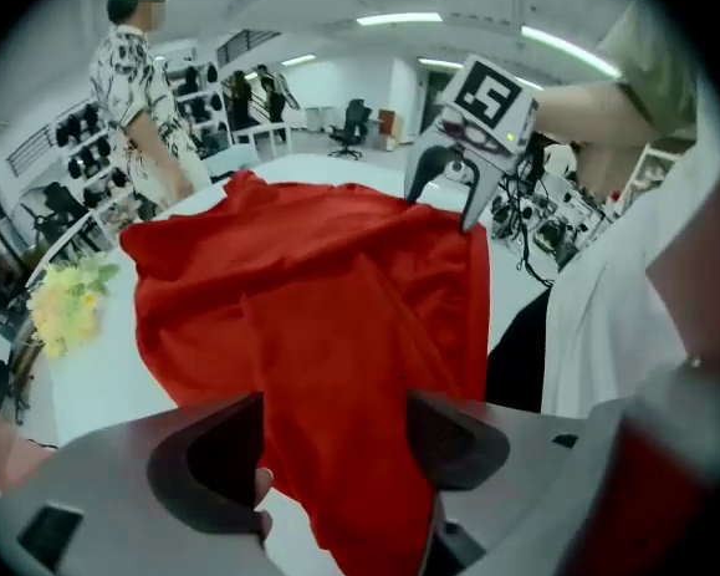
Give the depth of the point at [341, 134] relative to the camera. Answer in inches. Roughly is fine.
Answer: 114 in
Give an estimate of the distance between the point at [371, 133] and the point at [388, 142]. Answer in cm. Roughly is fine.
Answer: 55 cm
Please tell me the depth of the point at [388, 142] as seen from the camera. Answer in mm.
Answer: 4002 mm
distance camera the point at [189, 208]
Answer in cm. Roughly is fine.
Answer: 30 cm
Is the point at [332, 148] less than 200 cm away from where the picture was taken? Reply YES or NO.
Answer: NO
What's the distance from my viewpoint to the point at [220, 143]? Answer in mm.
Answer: 1408 mm
